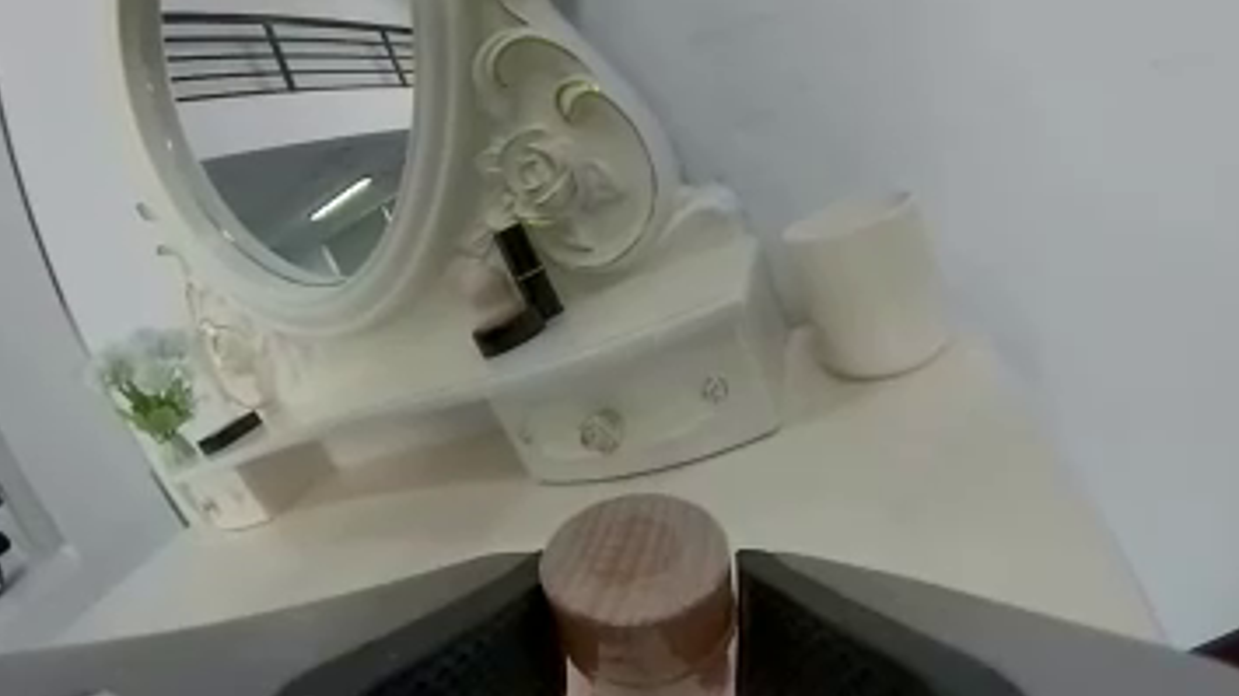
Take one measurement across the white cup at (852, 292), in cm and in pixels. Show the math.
Real span: about 7.6 cm
Endpoints: (807, 307), (934, 268)
Span in pixels = sqrt((934 - 807)^2 + (307 - 268)^2) = 133 px
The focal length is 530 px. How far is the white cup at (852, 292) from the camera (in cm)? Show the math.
Depth = focal length * real span / span in pixels = 530 * 7.6 / 133 = 30.3 cm
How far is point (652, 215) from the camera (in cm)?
37.3
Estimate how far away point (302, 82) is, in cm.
365.3
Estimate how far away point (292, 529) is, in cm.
44.3
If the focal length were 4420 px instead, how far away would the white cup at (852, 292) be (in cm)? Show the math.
Depth = focal length * real span / span in pixels = 4420 * 7.6 / 133 = 252.6 cm
